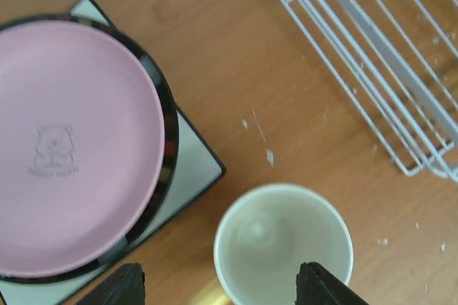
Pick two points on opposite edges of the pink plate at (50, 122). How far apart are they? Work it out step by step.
Actual size ≈ 20.0 cm
Edges: (50, 21), (50, 275)
Apparent size = 275 − 21 = 254 px
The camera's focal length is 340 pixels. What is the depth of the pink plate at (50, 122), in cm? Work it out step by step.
Depth = focal length × actual size ÷ apparent size = 340 × 20.0 ÷ 254 = 26.8 cm
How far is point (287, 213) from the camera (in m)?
0.276
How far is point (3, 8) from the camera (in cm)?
35.0
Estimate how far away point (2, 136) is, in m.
0.290
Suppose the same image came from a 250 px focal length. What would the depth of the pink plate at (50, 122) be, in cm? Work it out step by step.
Depth = focal length × actual size ÷ apparent size = 250 × 20.0 ÷ 254 = 19.7 cm
